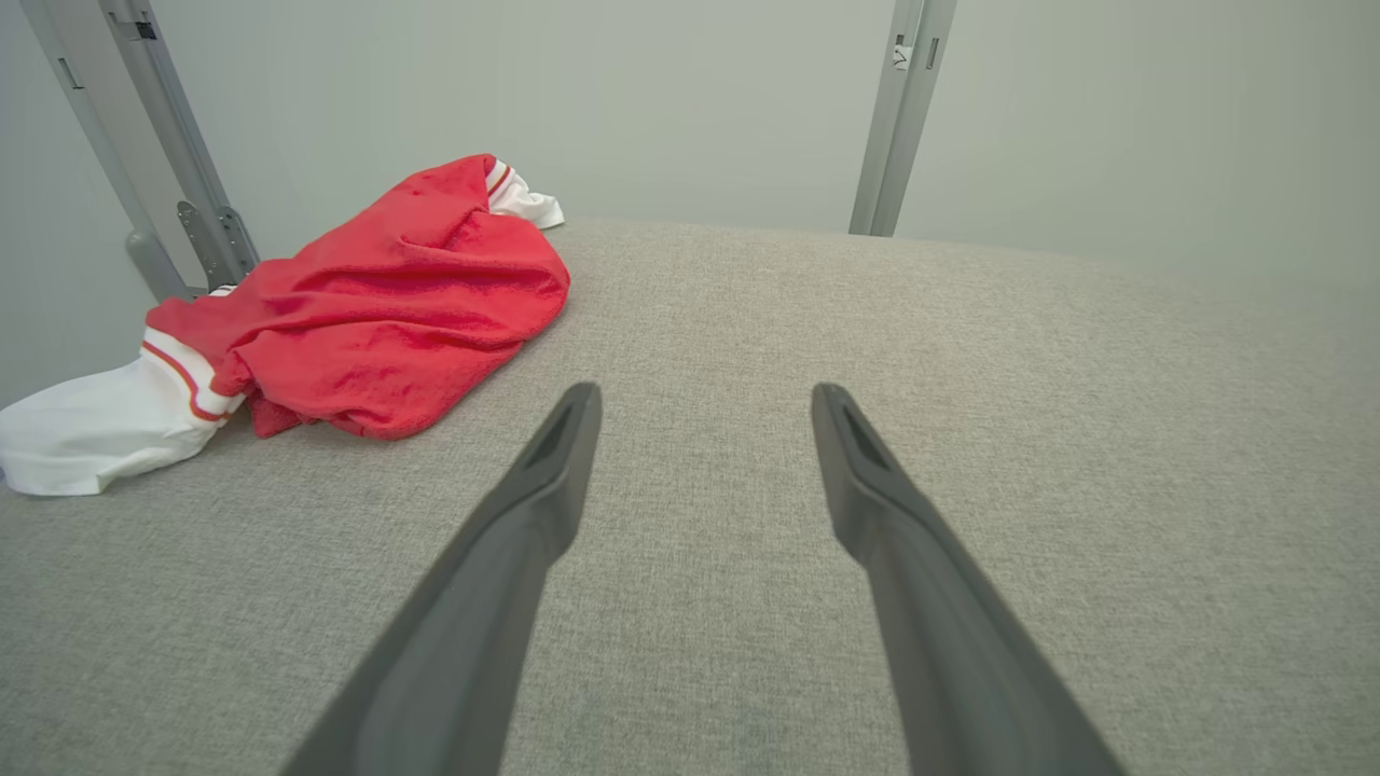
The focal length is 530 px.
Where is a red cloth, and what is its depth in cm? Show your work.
Pixel: (367, 327)
Edges: (239, 393), (544, 237)
Size in pixels = √((544 − 239)² + (393 − 237)²) = 343 px
True size ≈ 16.9 cm
Depth = focal length × true size / size in pixels = 530 × 16.9 / 343 = 26.1 cm
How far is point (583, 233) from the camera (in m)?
0.43
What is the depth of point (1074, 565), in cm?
19.2
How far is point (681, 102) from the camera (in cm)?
68.5
